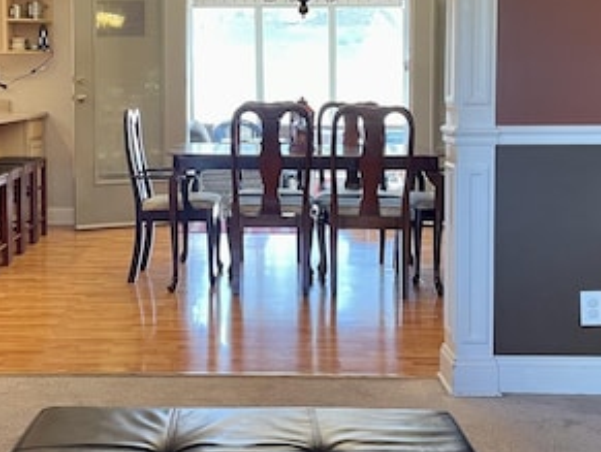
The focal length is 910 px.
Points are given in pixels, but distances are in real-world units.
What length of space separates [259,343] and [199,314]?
57 centimetres

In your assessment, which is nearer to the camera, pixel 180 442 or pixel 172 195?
pixel 180 442

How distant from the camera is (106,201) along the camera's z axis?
696 centimetres

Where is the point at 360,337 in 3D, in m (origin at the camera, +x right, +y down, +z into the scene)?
(0.26, 0.49, 4.20)

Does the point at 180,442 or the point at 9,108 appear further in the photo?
the point at 9,108

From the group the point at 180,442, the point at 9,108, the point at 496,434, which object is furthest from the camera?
the point at 9,108

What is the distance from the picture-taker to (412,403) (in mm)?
3366

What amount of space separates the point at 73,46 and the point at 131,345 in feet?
12.0

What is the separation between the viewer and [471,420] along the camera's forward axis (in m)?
3.24

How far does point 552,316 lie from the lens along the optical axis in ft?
11.6

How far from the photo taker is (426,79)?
7309 millimetres

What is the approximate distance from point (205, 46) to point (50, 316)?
633 centimetres

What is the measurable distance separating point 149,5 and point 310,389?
437cm

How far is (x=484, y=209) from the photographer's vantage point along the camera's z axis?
343cm

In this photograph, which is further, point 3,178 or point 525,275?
point 3,178

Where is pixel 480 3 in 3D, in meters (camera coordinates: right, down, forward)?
(0.64, -0.81, 3.31)

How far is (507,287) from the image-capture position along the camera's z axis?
350cm

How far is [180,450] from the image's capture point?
1.85m

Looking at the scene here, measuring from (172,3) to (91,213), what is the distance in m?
1.77

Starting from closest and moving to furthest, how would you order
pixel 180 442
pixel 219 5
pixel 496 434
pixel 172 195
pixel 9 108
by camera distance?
pixel 180 442, pixel 496 434, pixel 172 195, pixel 9 108, pixel 219 5

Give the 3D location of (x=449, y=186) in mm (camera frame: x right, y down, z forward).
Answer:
(555, -153, 3512)

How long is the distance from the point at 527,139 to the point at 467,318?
2.28 feet

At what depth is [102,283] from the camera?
17.0 ft
